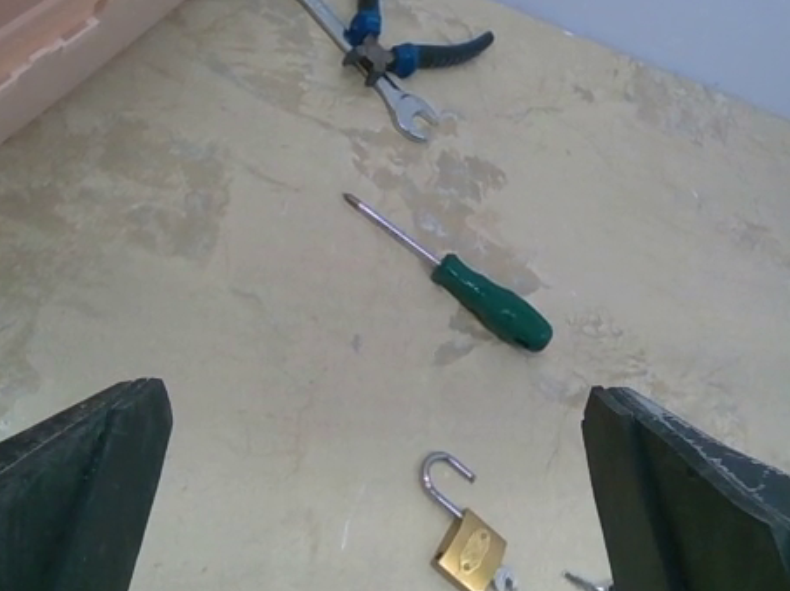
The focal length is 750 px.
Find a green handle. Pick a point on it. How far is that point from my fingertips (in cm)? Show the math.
Where the fingertips would meet: pixel (374, 401), depth ≈ 14.8 cm
Green handle: pixel (503, 311), depth ≈ 47.6 cm
Forward = object depth − fingertip depth = 47.6 − 14.8 = 32.8 cm
Right of the fingertips ≈ 6.4 cm
Down from the fingertips ≈ -0.4 cm
Total distance = √(forward² + right² + down²) = √(32.8² + 6.4² + (-0.4)²) = 33.4 cm
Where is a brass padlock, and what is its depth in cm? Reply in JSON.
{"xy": [471, 546], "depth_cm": 41.5}
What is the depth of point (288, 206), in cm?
45.3
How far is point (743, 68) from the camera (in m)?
0.749
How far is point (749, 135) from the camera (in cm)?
76.9
